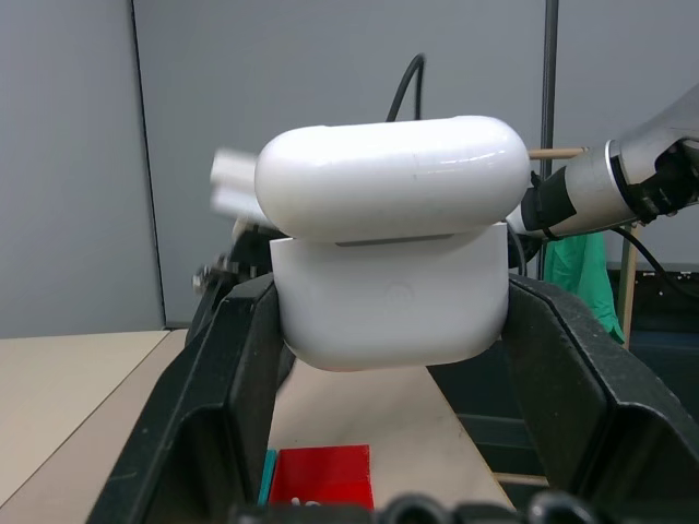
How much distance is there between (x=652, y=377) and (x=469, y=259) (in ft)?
0.122

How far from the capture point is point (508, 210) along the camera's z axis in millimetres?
81

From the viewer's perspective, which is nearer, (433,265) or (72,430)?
(433,265)

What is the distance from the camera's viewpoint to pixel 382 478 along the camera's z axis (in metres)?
0.324

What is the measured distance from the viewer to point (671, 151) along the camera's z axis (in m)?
0.295

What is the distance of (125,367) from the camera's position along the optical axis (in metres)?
0.578

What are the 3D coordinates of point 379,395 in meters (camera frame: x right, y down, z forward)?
(0.032, 0.140, 0.454)

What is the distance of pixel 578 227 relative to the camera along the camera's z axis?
364 millimetres

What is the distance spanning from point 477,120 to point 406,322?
0.042m

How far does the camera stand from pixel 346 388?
0.475m

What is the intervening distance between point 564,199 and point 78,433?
51.1 cm

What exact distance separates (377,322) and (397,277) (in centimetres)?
1.0

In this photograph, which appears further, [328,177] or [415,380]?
[415,380]

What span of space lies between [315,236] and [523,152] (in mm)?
42

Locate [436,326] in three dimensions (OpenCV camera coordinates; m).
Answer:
(0.018, 0.013, 0.090)

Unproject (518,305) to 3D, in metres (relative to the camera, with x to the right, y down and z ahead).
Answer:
(0.035, 0.009, 0.090)

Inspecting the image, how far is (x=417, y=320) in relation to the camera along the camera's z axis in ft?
0.295

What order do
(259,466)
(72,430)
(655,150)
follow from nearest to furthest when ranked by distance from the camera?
(259,466)
(655,150)
(72,430)

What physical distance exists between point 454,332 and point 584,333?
27mm

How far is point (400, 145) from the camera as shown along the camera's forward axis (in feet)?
0.253

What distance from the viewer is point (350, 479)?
0.318 metres

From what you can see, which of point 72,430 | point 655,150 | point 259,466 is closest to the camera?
point 259,466
